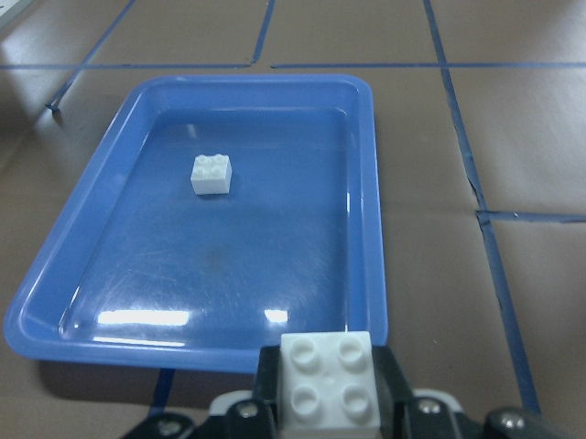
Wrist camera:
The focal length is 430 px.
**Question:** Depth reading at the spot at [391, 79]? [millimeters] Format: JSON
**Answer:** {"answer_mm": 518}

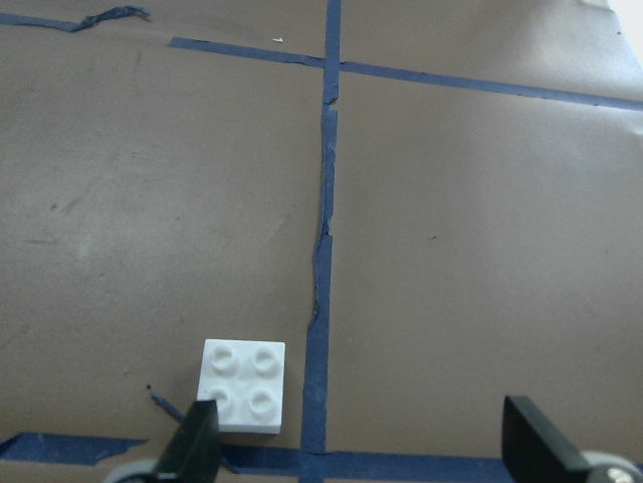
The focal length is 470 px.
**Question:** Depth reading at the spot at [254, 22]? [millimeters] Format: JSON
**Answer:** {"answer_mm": 320}

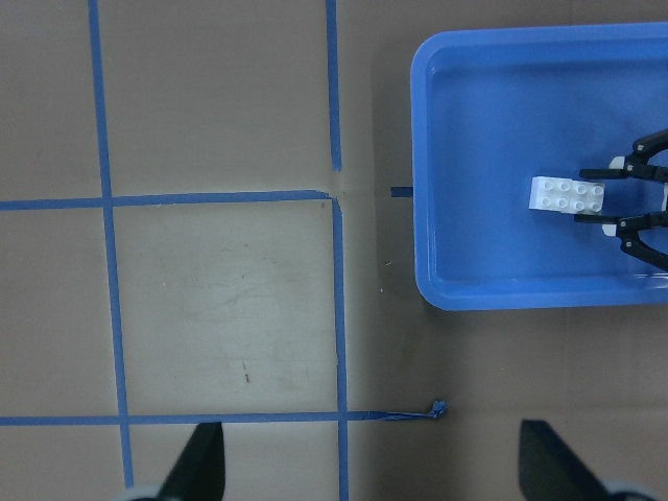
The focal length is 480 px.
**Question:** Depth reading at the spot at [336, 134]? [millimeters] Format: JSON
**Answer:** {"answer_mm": 495}

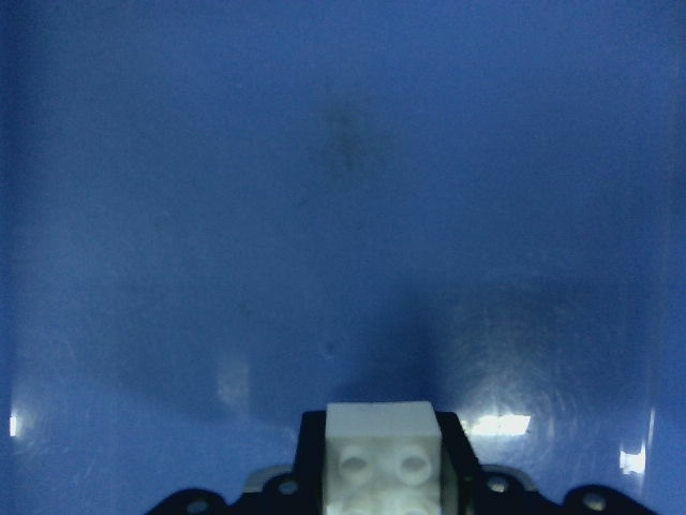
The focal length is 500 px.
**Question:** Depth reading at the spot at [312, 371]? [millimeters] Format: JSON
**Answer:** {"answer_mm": 165}

